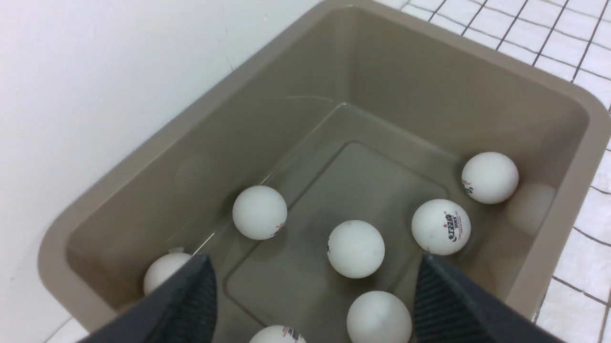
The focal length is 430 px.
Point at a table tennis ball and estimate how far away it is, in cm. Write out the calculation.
Position in the image: (259, 205)
Edges: (240, 193), (278, 231)
Size in pixels = √((278 - 240)² + (231 - 193)²) = 54 px
Physical size ≈ 3.8 cm
Distance = focal length × physical size / size in pixels = 430 × 3.8 / 54 = 30.3 cm
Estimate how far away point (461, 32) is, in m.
0.470
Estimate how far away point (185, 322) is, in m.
0.093
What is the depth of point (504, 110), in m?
0.325
